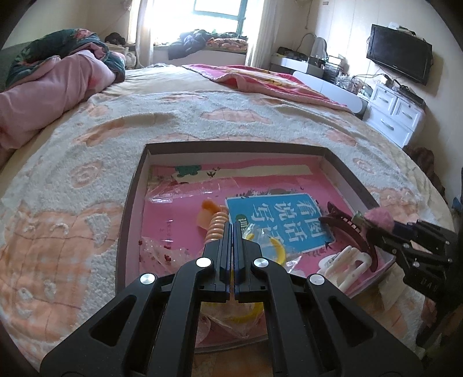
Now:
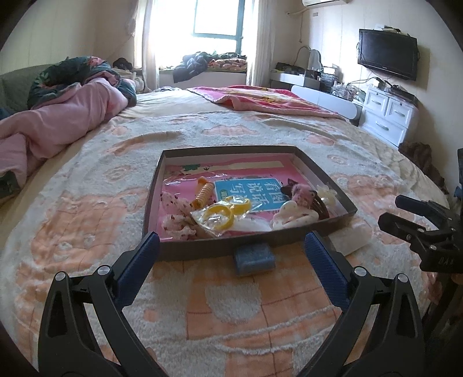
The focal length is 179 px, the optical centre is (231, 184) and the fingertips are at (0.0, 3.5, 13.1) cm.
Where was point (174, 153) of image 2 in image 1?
[163, 148]
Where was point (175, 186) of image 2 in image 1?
[165, 206]
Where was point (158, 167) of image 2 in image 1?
[139, 171]
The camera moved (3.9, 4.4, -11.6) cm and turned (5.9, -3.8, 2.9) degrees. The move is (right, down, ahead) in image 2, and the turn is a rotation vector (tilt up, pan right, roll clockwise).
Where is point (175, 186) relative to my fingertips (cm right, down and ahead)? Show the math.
In image 1: (165, 206)
Lens distortion: small
Corrected for the turn = (165, 206) rotated by (-5.9, 3.8, -2.9) degrees = (179, 227)
Disparity in y = 227 − 186 = 41 px
Pixels from centre = 227 − 184 = 43 px
Depth = (focal length × move down − pixels from centre × move ahead) ÷ disparity = (179 × 4.4 − 43 × (-11.6)) ÷ 41 = (787.6 − (-498.8)) ÷ 41 = 1286.4 ÷ 41 = 31.4 cm
Right of the camera ≈ -10.1 cm
Down from the camera ≈ 0.2 cm
Offset = (right, down, depth) − fingertips = (-10.1, 0.2, 31.4) − (0.0, 3.5, 13.1) = (-10.1, -3.3, 18.3) cm
Between the fingers? no
